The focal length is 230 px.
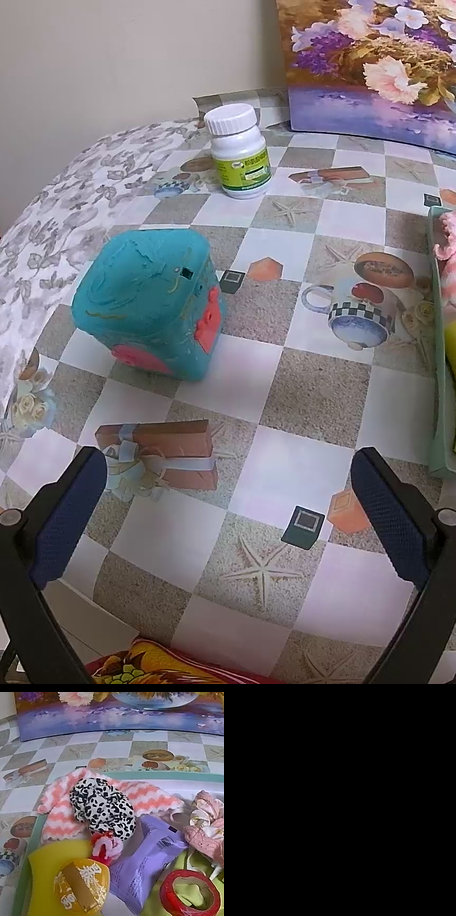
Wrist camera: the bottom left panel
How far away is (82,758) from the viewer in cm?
42.3

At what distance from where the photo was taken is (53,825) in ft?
0.907

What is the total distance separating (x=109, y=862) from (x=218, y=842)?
0.345ft

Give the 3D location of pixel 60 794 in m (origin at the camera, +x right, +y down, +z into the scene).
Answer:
(-0.064, -0.014, 0.290)

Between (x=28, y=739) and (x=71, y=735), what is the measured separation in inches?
4.44

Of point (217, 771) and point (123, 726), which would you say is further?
point (123, 726)

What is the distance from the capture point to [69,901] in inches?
7.09

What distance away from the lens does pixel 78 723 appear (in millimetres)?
496

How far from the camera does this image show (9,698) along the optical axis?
0.581 meters

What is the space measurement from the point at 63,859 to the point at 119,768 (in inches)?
7.90

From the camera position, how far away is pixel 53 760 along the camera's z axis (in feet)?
1.439

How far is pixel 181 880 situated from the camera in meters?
0.197

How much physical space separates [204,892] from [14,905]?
0.639ft

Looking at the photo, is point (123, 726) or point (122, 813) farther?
point (123, 726)

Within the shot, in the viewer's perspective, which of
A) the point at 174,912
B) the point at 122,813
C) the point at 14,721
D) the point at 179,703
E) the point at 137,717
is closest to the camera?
the point at 174,912

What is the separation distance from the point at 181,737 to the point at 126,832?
0.914ft

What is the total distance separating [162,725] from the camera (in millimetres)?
464

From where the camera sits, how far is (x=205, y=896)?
0.636 feet

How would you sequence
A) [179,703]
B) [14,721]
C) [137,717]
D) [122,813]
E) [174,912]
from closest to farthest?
[174,912], [122,813], [179,703], [137,717], [14,721]

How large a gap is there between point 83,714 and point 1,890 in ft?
1.256

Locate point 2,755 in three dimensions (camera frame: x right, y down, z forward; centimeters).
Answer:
(-26.1, -13.3, 51.4)

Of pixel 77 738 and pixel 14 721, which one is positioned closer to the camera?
pixel 77 738

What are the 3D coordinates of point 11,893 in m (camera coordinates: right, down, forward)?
(-0.125, 0.099, 0.249)
